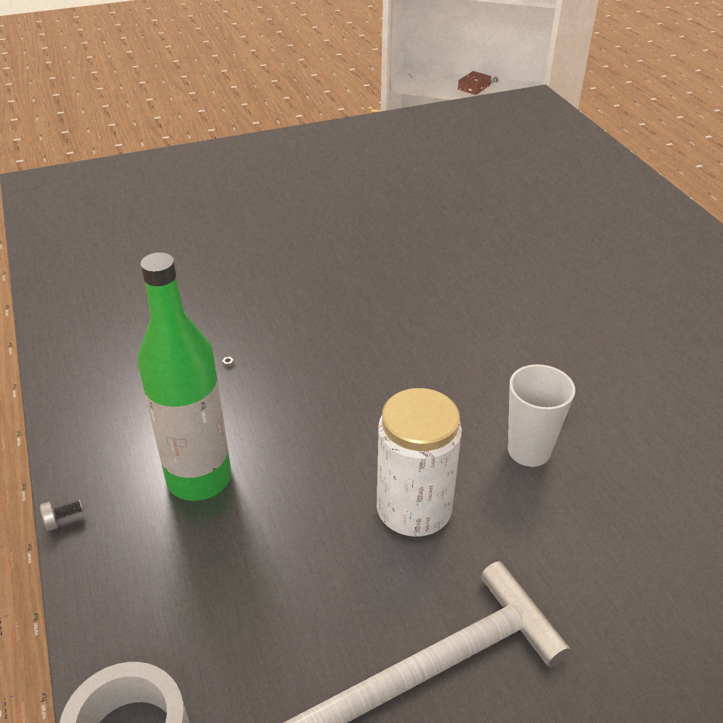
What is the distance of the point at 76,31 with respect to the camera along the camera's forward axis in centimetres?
442.7

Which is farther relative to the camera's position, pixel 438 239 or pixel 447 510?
pixel 438 239

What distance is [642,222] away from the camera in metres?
1.380

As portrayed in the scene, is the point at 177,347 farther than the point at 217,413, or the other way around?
the point at 217,413

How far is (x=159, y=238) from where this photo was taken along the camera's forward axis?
1.339 metres

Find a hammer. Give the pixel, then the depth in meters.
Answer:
(450,652), 0.782 meters

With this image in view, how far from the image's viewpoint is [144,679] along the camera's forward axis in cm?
73.7

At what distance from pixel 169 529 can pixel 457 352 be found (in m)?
0.450

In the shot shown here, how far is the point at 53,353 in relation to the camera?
1.132 meters

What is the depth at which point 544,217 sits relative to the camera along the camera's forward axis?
139.0 cm

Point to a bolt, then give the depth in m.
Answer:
(58, 512), 0.908 m

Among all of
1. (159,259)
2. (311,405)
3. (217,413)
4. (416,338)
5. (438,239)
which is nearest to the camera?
(159,259)

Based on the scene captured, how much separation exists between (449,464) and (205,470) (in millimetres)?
271

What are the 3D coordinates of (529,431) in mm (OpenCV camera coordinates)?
(189, 79, 939)

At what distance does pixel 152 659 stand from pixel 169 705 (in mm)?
91

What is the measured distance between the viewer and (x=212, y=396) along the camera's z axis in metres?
0.868

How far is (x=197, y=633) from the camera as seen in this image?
822mm

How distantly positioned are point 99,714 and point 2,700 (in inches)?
45.01

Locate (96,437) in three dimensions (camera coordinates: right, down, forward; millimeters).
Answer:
(-322, 92, 1018)
